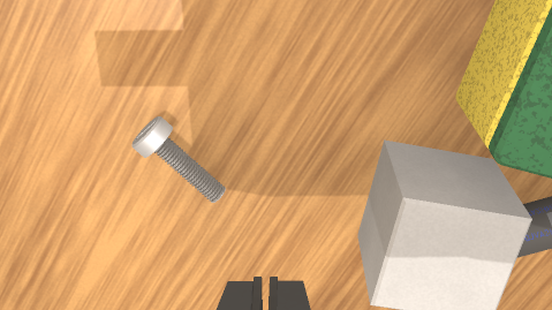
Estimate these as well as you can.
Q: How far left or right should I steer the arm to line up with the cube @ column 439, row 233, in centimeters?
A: For the cube @ column 439, row 233: 4.0 centimeters to the right.
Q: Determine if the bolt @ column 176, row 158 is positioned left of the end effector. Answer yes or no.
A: yes
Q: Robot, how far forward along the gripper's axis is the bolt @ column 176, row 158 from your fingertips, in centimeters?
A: 8.6 centimeters or so.
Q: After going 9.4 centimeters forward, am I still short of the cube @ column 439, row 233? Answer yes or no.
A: no
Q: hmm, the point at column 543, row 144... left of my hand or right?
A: It's right for the point at column 543, row 144.
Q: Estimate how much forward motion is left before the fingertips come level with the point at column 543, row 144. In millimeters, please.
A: Close to 56 millimeters.
